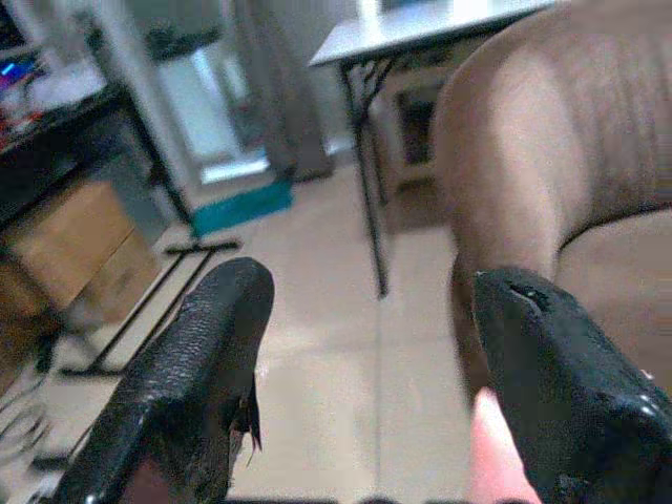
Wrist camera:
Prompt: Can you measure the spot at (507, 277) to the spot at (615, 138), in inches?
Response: 30.5 inches.

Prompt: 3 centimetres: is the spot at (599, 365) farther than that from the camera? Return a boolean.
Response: True

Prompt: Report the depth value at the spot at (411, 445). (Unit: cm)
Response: 88.0 centimetres.

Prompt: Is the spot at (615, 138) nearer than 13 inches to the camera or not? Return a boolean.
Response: False

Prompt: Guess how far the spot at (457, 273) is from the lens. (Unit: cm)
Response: 62.7 centimetres.

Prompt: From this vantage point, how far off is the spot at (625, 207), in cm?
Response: 75.2 centimetres.

